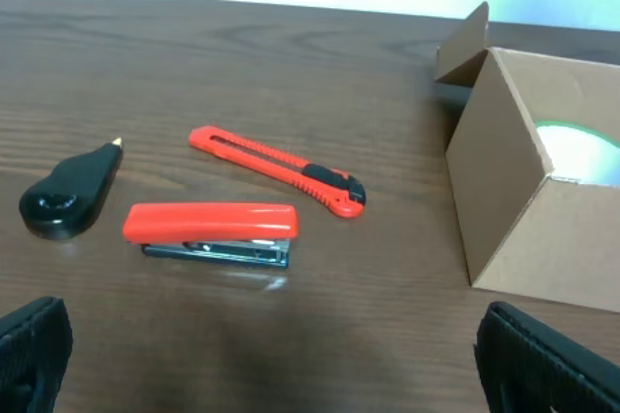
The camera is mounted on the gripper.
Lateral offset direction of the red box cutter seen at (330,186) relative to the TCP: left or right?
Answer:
Right.
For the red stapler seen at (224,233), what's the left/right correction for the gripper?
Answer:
0.027 m to the left.
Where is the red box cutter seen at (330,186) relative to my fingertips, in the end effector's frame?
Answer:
0.042 m to the right, 0.079 m down, 0.210 m forward.
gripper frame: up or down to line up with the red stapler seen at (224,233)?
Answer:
Down.
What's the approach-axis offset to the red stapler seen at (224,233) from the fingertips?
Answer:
0.142 m.
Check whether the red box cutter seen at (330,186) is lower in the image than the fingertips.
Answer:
No.
